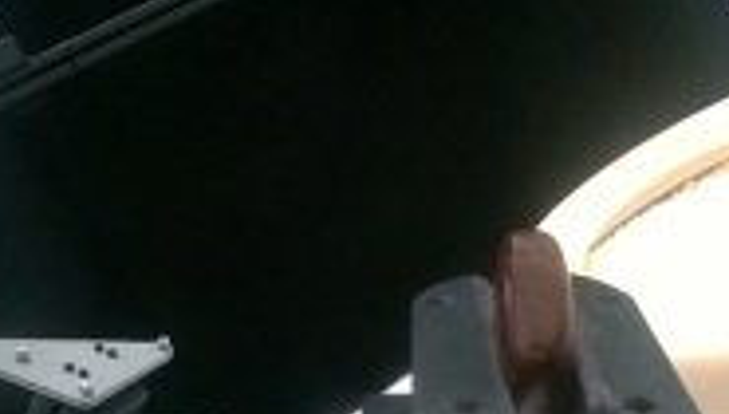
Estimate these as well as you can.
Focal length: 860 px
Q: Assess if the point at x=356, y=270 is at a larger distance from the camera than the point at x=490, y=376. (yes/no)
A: yes
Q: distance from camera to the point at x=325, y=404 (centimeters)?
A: Approximately 129.5 cm.
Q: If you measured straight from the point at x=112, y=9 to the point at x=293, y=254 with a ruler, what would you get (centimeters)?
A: It's about 40.3 cm.
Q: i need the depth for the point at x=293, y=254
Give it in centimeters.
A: I'd say 126.9 cm.
